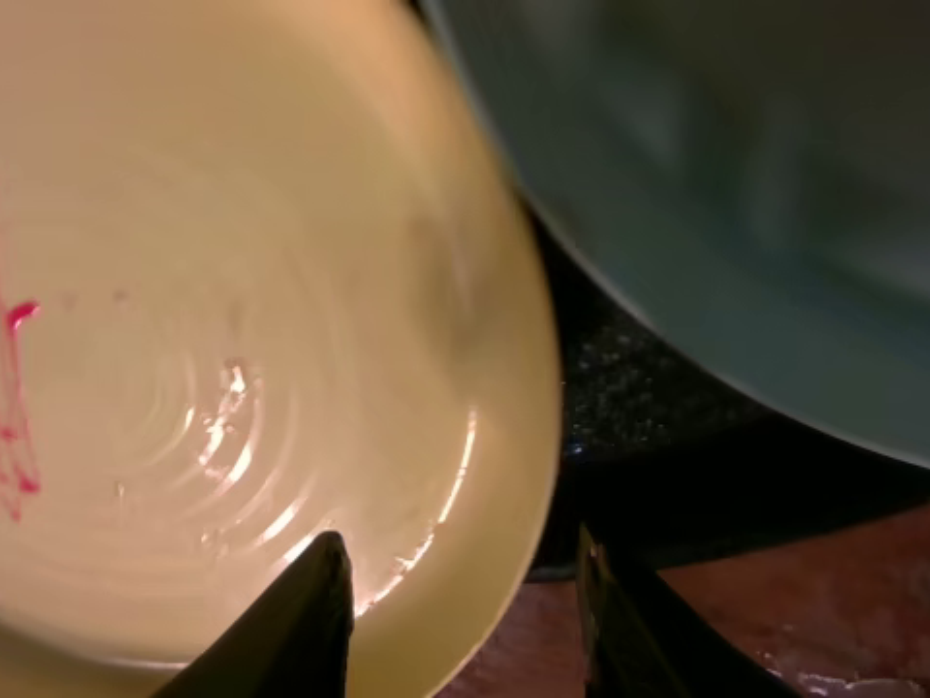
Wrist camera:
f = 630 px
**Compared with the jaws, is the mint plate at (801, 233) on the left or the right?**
Right.

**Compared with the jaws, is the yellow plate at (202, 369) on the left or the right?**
Left.

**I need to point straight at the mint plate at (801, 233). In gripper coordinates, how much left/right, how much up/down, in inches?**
Right by 2.3 inches; up by 1.8 inches.

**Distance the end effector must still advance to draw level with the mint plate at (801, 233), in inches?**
1.2 inches.

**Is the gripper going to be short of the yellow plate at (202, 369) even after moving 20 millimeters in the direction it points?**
yes

